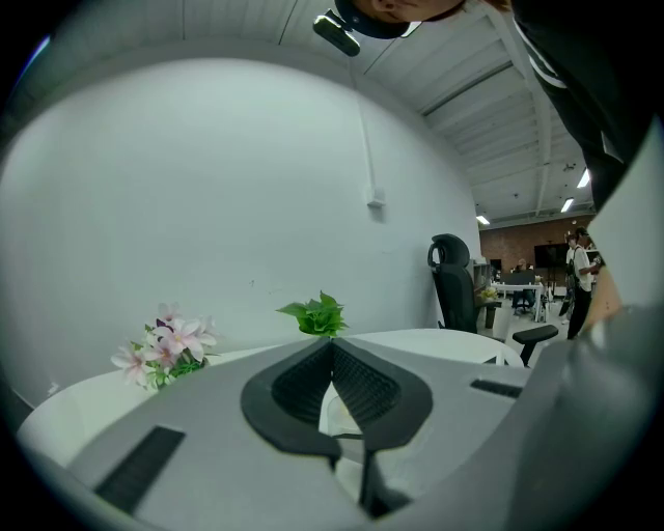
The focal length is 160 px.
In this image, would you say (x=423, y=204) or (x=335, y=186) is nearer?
(x=335, y=186)

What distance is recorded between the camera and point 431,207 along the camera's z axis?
1.01 metres

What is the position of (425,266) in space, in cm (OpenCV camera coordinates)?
(60.9, 1.0, 92.0)

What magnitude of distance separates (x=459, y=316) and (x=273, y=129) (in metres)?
1.21

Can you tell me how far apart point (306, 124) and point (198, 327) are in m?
0.87

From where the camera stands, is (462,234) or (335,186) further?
(462,234)

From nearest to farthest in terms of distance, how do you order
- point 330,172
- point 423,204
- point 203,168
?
point 203,168 < point 330,172 < point 423,204

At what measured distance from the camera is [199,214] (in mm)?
408

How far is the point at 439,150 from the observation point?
128.6cm

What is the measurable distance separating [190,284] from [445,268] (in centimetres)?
97.2

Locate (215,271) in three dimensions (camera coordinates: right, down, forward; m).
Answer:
(-0.364, 0.021, 0.425)

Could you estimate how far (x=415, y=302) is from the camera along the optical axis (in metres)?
0.85

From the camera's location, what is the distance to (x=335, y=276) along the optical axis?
0.61 metres

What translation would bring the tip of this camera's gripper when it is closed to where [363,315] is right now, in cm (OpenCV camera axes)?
(13.5, 17.5, 55.7)

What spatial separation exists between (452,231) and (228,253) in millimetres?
1617

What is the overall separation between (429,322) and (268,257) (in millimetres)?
1050

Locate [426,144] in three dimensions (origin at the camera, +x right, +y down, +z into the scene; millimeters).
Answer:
(921, -1158, 1150)

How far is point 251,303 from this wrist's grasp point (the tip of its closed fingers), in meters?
0.45

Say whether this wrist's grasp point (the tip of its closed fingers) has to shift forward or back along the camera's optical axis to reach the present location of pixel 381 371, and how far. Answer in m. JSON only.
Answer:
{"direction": "back", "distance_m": 0.046}

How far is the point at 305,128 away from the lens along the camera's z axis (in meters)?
0.59

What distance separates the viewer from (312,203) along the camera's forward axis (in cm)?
59.0

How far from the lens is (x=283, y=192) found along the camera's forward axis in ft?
1.77

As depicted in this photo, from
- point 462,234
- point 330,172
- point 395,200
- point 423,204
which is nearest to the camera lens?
point 330,172

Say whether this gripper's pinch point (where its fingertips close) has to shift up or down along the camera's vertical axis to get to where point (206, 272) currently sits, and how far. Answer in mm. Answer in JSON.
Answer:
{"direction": "up", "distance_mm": 29}

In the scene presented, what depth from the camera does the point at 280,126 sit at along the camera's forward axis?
21.22 inches

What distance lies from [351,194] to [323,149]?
25.0cm

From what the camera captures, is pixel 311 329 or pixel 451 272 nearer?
pixel 311 329
